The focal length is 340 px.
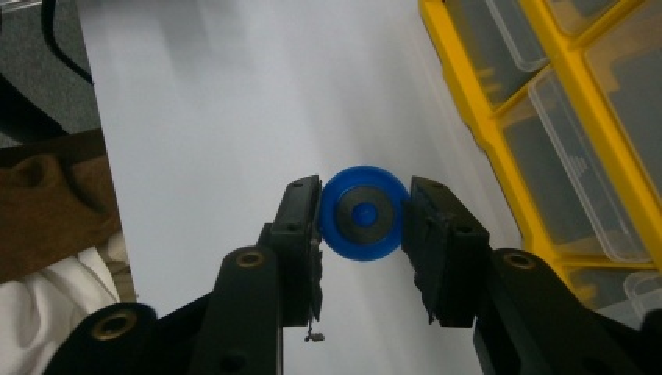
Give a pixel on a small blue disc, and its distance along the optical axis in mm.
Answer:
(363, 213), 88 mm

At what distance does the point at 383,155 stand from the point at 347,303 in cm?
12.8

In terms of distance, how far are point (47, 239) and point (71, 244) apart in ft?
0.066

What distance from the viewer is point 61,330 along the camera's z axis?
12.42 inches

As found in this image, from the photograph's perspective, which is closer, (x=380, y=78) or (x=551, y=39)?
(x=551, y=39)

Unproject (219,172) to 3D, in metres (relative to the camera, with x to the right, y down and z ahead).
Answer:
(-0.097, -0.012, 0.296)

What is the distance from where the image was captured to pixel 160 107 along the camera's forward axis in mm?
309

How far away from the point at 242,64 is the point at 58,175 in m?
0.238

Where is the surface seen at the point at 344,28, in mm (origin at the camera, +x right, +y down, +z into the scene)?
(13, -150, 322)

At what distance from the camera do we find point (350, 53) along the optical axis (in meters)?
0.317

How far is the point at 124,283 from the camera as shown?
1.164ft

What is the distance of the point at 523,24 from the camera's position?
0.204 metres

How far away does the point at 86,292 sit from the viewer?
1.106 ft

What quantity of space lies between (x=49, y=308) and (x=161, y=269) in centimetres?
13.2

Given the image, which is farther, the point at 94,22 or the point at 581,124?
the point at 94,22

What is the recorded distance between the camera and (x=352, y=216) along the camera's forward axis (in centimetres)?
8.8

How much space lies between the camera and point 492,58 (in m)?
0.254

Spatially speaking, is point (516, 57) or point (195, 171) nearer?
point (516, 57)
